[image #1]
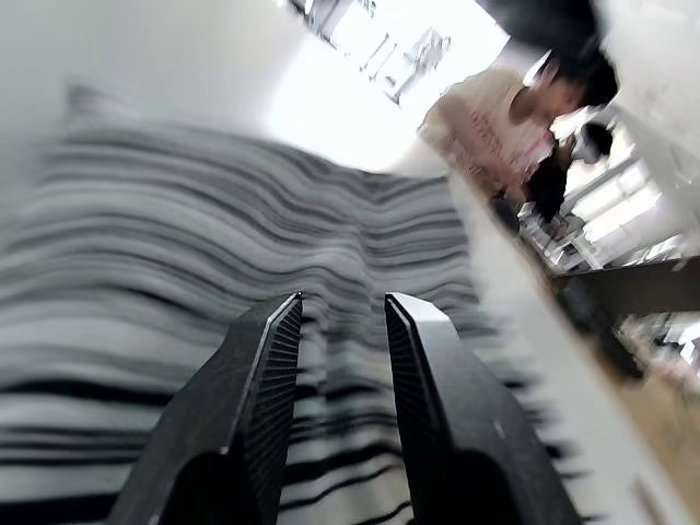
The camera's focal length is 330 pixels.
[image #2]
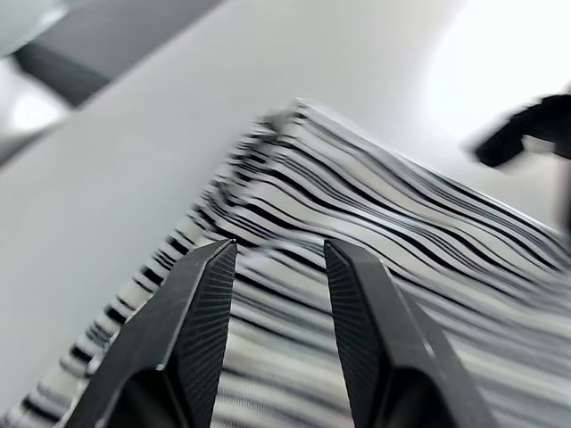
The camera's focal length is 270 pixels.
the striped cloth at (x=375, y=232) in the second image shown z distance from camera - 182 mm.
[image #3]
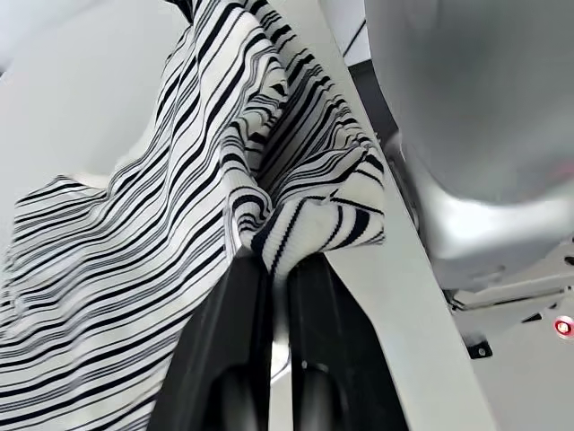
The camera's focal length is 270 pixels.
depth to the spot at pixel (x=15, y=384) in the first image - 75 mm.
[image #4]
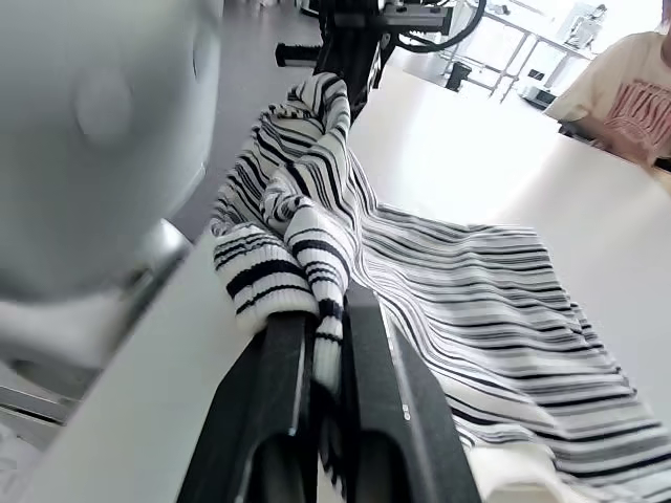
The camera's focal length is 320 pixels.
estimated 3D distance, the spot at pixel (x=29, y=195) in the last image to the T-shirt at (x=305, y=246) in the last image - 96 mm.
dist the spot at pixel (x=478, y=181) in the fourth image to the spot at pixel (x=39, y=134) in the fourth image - 418 mm.
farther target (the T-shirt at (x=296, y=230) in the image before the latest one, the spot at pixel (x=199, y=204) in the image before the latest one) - The spot at pixel (x=199, y=204) in the image before the latest one.
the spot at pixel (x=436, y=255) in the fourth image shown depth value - 252 mm.
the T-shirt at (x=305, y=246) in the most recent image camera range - 79 mm.
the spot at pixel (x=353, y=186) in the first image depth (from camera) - 231 mm.
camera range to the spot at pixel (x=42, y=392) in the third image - 175 mm.
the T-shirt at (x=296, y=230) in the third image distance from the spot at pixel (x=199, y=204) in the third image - 132 mm.
